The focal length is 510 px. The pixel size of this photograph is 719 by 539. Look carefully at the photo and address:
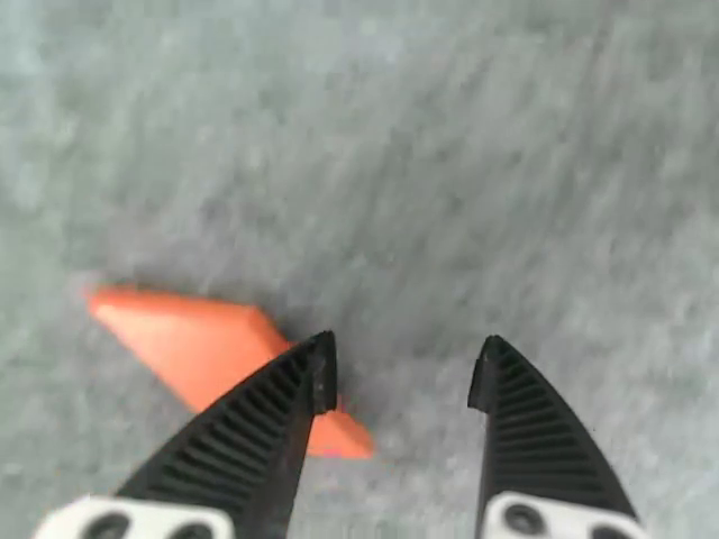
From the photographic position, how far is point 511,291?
0.122m

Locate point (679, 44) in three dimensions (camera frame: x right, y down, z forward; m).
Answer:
(0.061, -0.045, 0.101)

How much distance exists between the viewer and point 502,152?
0.108 metres

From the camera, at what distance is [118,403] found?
13.1 cm

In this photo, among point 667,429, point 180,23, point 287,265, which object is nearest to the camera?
point 180,23

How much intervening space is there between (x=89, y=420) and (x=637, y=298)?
14.2 cm

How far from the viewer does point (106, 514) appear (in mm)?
72

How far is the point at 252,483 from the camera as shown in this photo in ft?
0.269

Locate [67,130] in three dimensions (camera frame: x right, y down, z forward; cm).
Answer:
(-6.2, -2.9, 10.5)

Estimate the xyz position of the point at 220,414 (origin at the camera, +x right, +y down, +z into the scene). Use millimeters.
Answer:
(-28, 27, 95)

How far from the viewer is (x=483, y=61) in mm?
101

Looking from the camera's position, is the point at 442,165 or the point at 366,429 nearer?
the point at 442,165

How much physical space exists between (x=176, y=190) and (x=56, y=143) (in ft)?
0.083

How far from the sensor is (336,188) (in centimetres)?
11.1

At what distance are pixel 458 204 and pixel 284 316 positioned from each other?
0.049 m

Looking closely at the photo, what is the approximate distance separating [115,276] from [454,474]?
0.103 m

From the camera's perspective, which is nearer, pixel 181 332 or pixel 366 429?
pixel 181 332

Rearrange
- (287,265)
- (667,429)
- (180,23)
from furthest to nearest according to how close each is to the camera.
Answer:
(667,429)
(287,265)
(180,23)

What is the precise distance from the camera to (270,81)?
102 mm

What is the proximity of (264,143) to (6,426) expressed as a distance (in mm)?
103

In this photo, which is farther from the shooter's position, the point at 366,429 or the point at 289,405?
the point at 366,429

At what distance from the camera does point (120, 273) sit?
11.7cm

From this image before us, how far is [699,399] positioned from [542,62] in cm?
9.9
